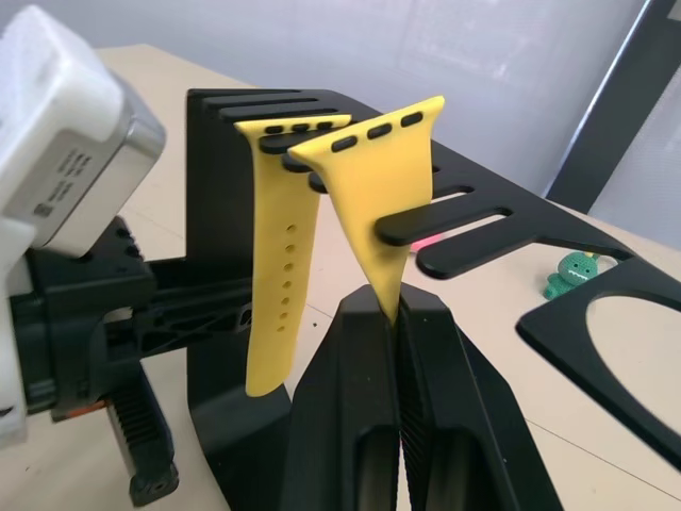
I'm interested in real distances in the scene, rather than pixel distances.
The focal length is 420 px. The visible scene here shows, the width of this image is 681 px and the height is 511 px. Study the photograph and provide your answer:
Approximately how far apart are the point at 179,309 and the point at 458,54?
72.7 cm

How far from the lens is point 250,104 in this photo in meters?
0.107

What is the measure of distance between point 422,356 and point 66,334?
0.092m

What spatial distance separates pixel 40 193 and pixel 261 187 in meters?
0.045

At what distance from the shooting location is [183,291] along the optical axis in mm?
139

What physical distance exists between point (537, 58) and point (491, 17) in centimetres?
10.0

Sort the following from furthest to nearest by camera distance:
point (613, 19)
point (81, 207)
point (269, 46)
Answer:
1. point (269, 46)
2. point (613, 19)
3. point (81, 207)

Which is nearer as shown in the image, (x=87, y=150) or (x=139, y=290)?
(x=87, y=150)

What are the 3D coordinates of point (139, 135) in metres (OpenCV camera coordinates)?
(-0.041, -0.024, 0.084)

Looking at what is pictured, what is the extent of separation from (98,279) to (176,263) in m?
0.036

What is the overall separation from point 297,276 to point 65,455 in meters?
0.153

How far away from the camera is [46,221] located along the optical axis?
0.281ft

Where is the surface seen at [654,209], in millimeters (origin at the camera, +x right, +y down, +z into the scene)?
(496, -74, 655)

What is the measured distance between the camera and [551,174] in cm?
73.4

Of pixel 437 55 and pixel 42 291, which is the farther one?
pixel 437 55

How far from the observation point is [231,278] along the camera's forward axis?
0.151m

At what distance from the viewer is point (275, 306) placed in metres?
0.135

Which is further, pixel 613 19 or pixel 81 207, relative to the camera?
pixel 613 19

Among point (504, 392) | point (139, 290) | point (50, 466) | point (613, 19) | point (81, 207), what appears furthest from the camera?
point (613, 19)

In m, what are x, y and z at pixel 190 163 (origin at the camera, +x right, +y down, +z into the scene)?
(-0.045, -0.028, 0.125)

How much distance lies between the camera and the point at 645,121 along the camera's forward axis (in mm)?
617

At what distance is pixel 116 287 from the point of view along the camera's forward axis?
0.112 meters

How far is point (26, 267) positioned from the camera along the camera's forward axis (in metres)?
0.104
